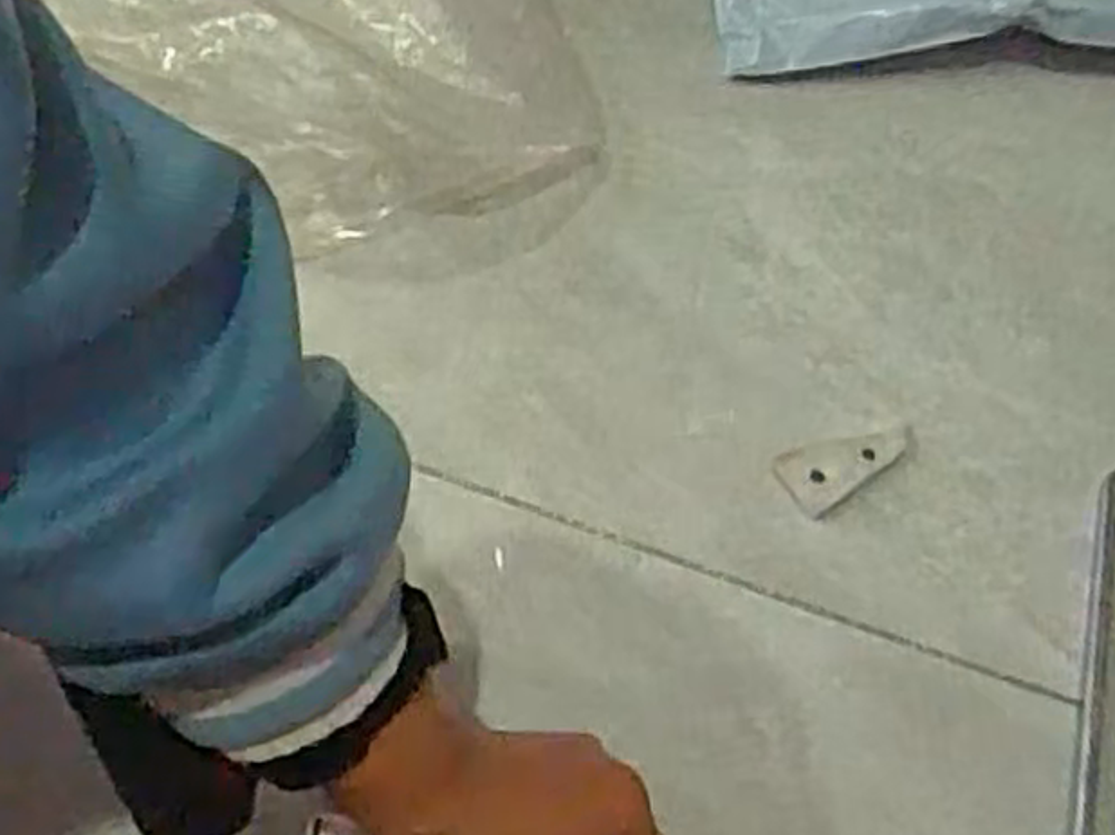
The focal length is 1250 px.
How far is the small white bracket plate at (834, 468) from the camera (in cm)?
51.0
